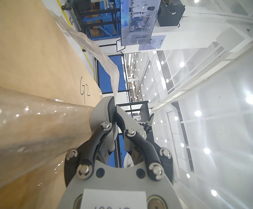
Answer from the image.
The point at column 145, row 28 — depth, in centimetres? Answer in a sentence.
The point at column 145, row 28 is at a depth of 225.6 centimetres.
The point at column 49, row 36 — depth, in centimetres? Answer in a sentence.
The point at column 49, row 36 is at a depth of 9.1 centimetres.
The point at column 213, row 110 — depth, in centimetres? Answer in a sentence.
The point at column 213, row 110 is at a depth of 382.1 centimetres.
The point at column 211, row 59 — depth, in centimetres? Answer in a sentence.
The point at column 211, row 59 is at a depth of 363.3 centimetres.
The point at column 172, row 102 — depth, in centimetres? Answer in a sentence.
The point at column 172, row 102 is at a depth of 562.5 centimetres.
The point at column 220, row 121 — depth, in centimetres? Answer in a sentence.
The point at column 220, row 121 is at a depth of 354.1 centimetres.
